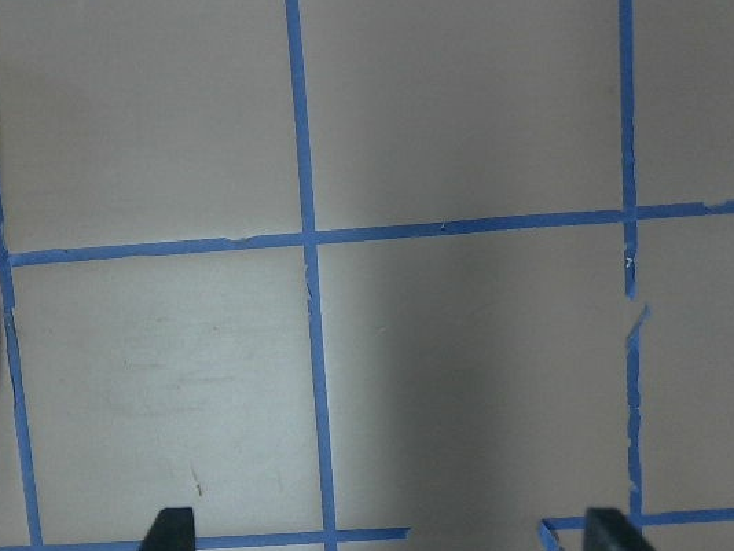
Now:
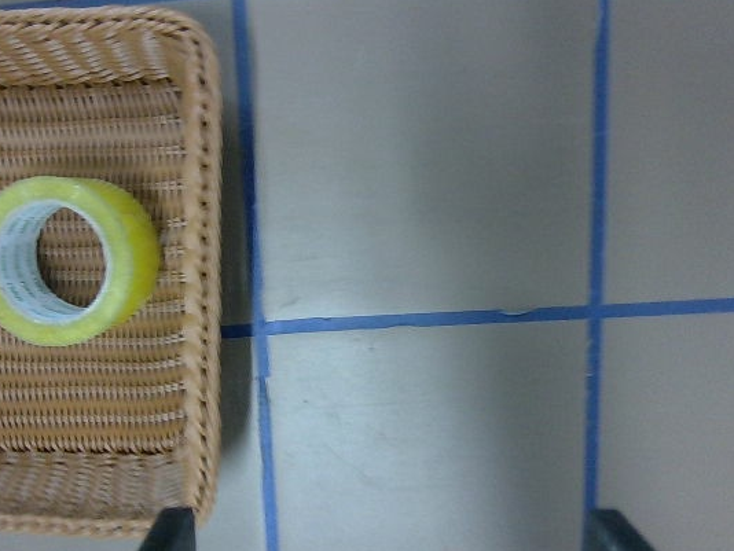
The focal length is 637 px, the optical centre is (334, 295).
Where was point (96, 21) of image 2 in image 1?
out of view
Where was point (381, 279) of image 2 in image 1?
[113, 210]
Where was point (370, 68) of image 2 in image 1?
[89, 14]
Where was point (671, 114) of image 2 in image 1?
[360, 50]
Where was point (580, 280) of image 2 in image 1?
[294, 206]
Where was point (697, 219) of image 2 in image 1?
[392, 145]
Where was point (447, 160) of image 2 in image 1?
[165, 97]
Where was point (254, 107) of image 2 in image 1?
out of view
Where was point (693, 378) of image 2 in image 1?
[404, 294]
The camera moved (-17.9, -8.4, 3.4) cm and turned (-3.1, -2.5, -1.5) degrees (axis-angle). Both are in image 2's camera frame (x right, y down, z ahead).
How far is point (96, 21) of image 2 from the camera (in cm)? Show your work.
Match in image 1: out of view, so can't triangulate
Depth by eye: about 37.7 cm
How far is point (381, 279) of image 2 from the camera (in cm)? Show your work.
Match in image 1: (113, 210)
Lens distortion: small
Corrected for the turn = (113, 210) rotated by (3.1, 2.5, 1.5) degrees = (145, 171)
Shift in x = 145 - 381 = -236 px
Pixels from centre = 145 - 334 = -189 px
Depth = (focal length * move right - pixels from centre * move ahead) / shift = (637 * (-17.9) - (-189) * 3.4) / (-236) = (-11402.3 - (-642.6)) / (-236) = -10759.7 / (-236) = 45.6 cm
